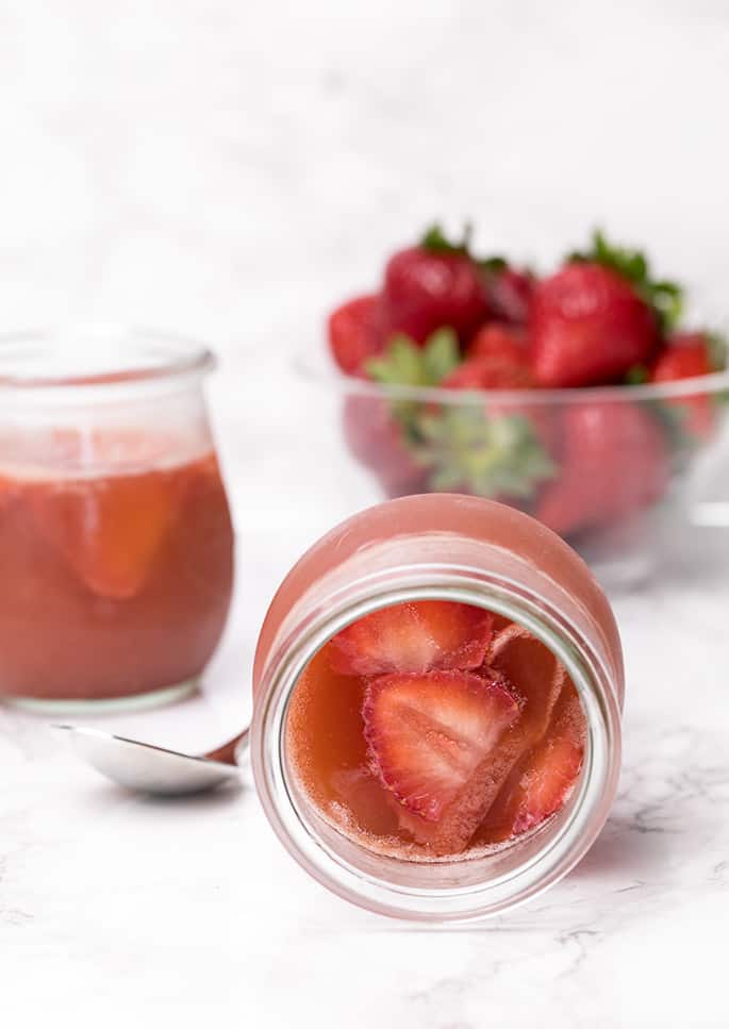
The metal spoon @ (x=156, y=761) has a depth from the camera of 49.3 centimeters.
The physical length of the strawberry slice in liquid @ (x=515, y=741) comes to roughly 4.4 centimeters.
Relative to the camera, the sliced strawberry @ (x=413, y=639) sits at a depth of 44.3 centimeters.
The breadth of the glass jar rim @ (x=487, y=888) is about 6.7 centimeters.
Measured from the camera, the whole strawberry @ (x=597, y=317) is 65.6 centimeters away.
